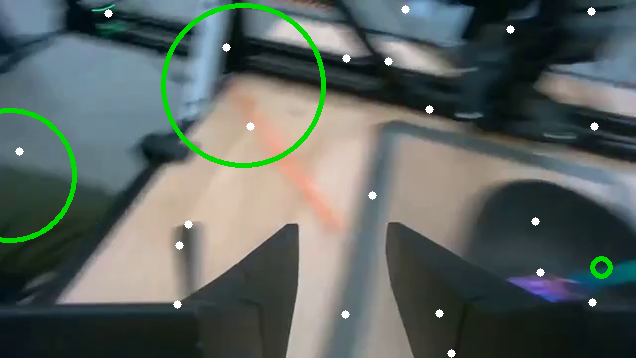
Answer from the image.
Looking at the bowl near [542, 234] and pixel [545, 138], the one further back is pixel [545, 138].
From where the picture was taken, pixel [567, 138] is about 39.5 centimetres away.
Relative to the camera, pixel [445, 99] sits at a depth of 40.7 centimetres.
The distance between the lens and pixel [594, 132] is 41.3 centimetres.
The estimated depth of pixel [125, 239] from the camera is 27.7 centimetres.
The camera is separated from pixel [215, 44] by 37.9 centimetres.
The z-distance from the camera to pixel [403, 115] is 41.8 centimetres.
